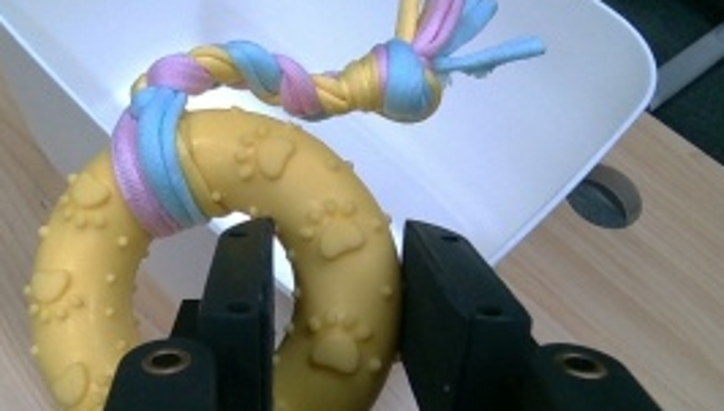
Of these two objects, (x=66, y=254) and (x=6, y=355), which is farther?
(x=6, y=355)

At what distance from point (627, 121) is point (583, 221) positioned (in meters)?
0.17

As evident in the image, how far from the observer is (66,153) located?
0.855 ft

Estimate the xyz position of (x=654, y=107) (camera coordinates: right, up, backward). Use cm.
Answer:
(61.0, 20.3, -134.4)

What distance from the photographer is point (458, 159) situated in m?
0.34

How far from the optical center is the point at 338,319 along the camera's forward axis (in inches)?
3.61

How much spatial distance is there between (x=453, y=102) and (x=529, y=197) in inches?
2.52

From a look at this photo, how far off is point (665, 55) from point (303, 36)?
131.5cm

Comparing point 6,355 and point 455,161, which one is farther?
point 455,161

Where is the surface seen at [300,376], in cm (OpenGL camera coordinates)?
(-1.0, -2.7, -9.1)

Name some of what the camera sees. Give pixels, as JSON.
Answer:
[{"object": "braided rope", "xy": [287, 74]}, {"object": "yellow ring toy", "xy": [314, 262]}]

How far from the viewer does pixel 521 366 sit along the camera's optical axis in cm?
7.5

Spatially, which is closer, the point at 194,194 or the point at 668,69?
the point at 194,194

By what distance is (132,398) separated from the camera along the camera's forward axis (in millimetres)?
60

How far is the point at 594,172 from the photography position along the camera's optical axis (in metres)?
0.41

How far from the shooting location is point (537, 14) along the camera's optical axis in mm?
269

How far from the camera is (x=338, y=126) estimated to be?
374mm

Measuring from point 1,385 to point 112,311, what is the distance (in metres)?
0.23
